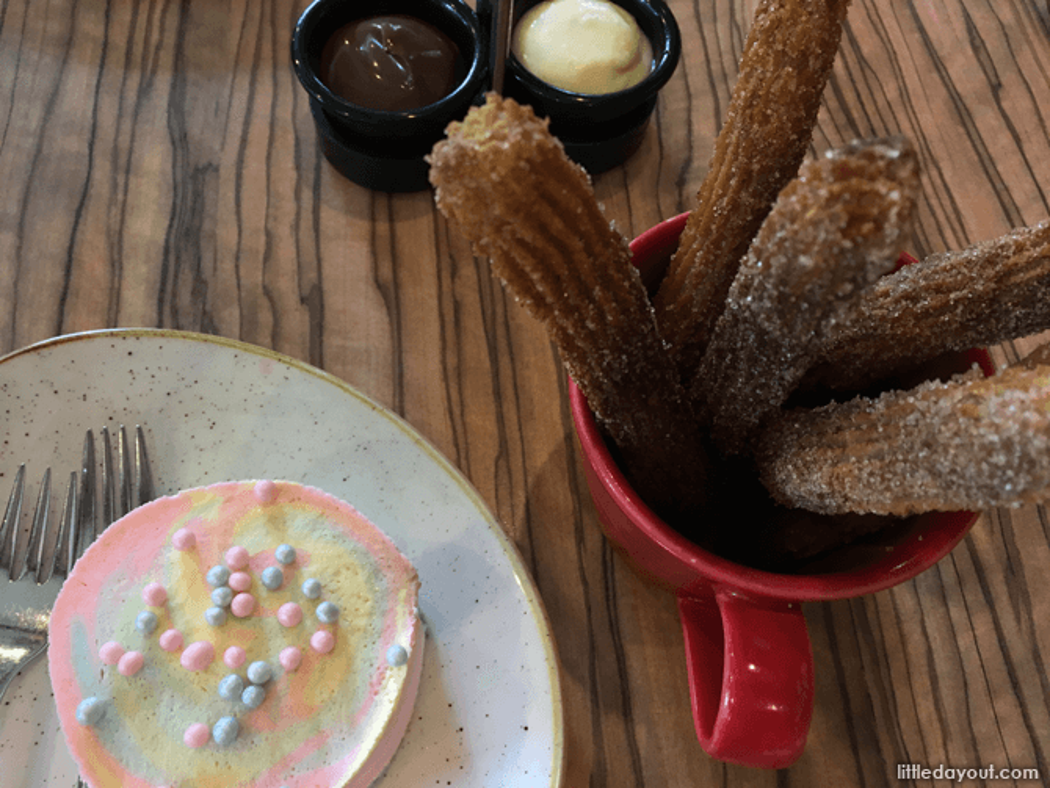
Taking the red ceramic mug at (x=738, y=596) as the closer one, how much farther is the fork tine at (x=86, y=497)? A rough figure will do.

approx. 5 centimetres

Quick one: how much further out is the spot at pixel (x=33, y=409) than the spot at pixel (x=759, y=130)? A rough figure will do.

approx. 7 centimetres

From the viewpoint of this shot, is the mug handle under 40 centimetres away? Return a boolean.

true

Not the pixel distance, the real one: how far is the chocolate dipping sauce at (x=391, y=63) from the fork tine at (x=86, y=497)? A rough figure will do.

approx. 16 centimetres

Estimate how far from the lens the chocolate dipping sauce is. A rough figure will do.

approx. 33 centimetres

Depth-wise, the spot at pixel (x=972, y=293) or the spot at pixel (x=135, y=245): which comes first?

the spot at pixel (x=972, y=293)

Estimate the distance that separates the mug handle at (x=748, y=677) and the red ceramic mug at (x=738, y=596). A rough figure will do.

approx. 2 centimetres

